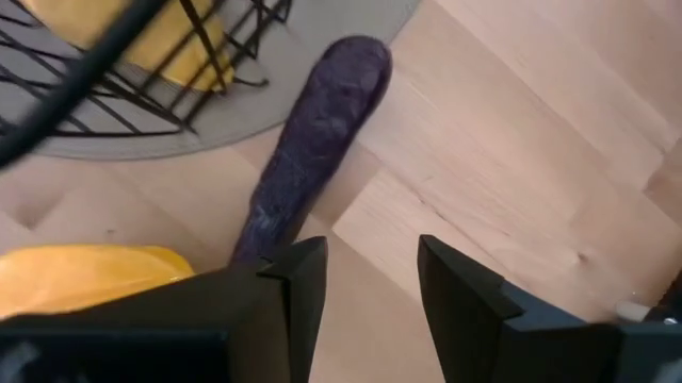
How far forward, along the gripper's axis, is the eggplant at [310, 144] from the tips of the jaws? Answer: 1.9 inches
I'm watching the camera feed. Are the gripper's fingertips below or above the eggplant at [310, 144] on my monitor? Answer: Below
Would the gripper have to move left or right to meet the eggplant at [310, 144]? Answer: Left
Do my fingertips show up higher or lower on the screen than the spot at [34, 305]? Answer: Higher
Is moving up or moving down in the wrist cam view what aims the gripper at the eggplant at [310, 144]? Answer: Up
